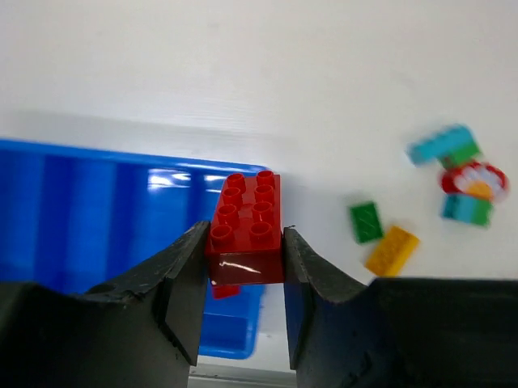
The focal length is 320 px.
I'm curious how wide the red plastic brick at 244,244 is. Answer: 29 millimetres
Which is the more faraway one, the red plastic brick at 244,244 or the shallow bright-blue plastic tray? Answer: The shallow bright-blue plastic tray
